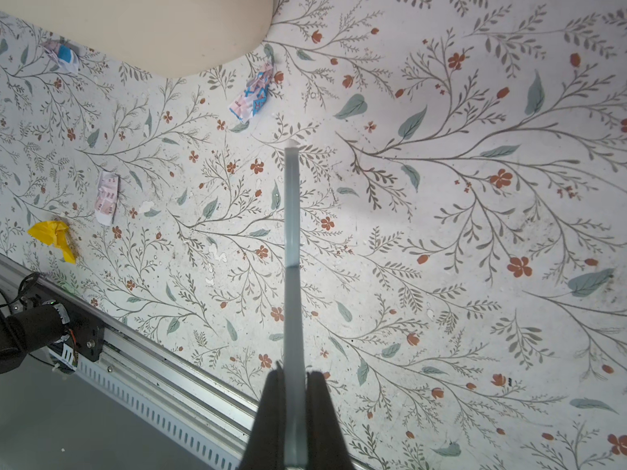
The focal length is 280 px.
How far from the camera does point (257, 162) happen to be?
0.32 m

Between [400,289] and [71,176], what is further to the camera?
[71,176]

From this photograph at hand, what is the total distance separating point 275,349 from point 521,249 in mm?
277

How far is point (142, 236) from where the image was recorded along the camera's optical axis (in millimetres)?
387

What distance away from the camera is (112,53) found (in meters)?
0.25

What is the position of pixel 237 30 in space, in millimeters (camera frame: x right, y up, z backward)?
(-74, 183, -258)

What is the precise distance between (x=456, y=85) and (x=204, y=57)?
25.3cm

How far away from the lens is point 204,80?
0.33 meters

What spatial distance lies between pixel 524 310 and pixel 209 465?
0.45 m

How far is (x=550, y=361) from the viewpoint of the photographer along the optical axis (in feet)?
0.86

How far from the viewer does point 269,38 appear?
0.30 meters

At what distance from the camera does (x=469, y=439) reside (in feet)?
0.95

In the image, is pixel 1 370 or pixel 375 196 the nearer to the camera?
pixel 375 196

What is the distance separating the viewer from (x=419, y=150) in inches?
10.66

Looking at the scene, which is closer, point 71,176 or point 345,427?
point 345,427

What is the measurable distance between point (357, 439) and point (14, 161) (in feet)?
2.26

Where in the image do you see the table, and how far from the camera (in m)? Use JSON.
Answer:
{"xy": [460, 256], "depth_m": 0.272}

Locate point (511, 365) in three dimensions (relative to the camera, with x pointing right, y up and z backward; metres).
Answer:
(0.184, -0.115, -0.271)
